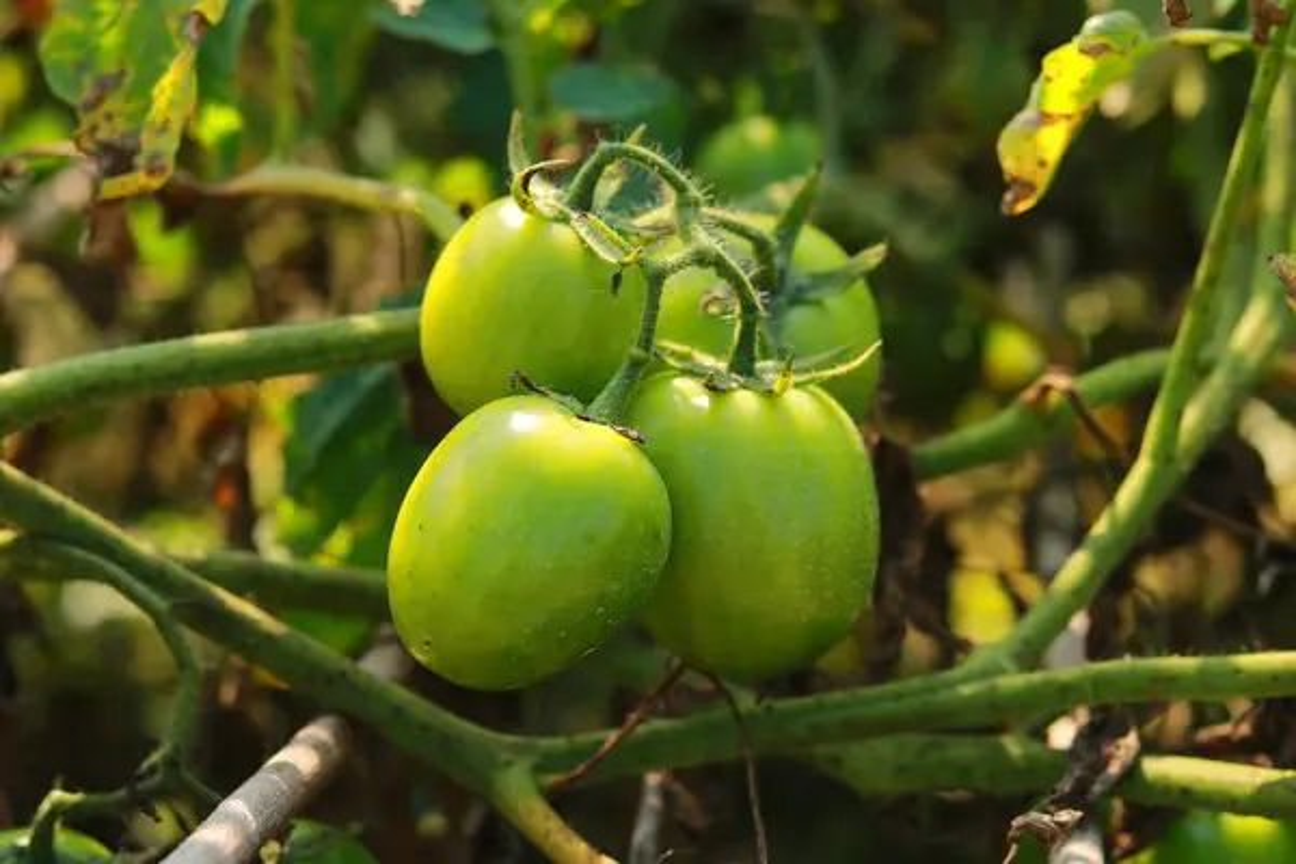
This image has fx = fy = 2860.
(1) Do you know how wide the green tomato located at (757,523) is in cm? Leave out the unit.
Solution: 4.3
(2) Please work out how wide the tomato cluster is. Answer in cm. Leave out the unit.
Solution: 9.2
(3) What's the distance between the yellowing leaf located at (1063,104) and the green tomato located at (757,523) in cm? Leave out the unit.
Solution: 12.0
